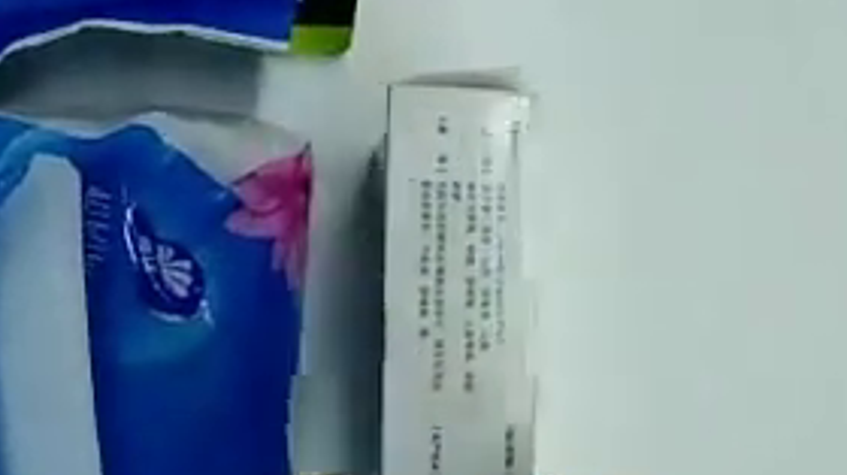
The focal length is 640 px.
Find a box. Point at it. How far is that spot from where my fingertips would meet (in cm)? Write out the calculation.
Where the fingertips would meet: at (489, 444), depth ≈ 12.8 cm
Box: at (458, 388), depth ≈ 10.6 cm
Forward = object depth - fingertip depth = 10.6 - 12.8 = -2.2 cm
Right of the fingertips ≈ -0.8 cm
Down from the fingertips ≈ -2.0 cm
Distance = sqrt(forward^2 + right^2 + down^2) = sqrt((-2.2)^2 + (-0.8)^2 + (-2.0)^2) = 3.1 cm
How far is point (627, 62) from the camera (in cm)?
19.3
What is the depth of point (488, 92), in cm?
11.8
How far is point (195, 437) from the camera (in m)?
0.10
